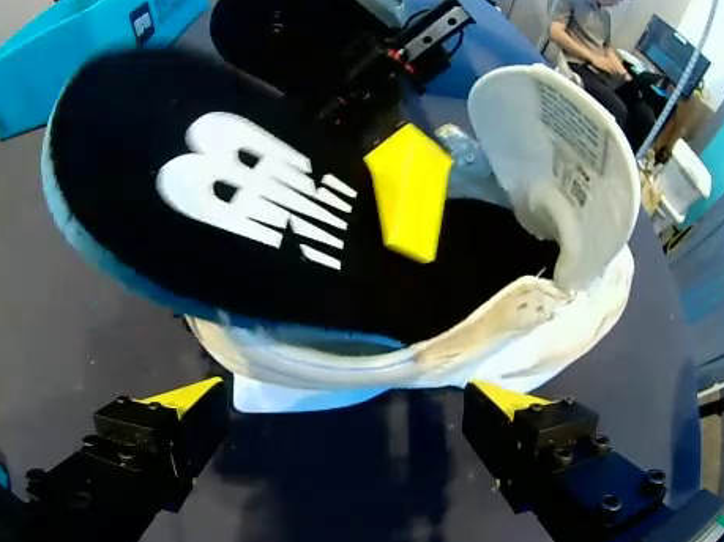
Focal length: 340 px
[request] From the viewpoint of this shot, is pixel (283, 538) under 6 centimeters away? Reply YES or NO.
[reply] NO
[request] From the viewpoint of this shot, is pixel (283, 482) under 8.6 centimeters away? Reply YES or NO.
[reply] NO
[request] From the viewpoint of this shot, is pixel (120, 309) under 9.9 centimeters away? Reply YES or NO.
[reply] NO
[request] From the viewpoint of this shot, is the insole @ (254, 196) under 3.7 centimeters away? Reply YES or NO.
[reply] NO
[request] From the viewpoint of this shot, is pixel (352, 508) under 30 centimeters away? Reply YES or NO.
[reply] YES
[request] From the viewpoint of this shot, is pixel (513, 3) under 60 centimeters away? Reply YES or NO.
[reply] NO
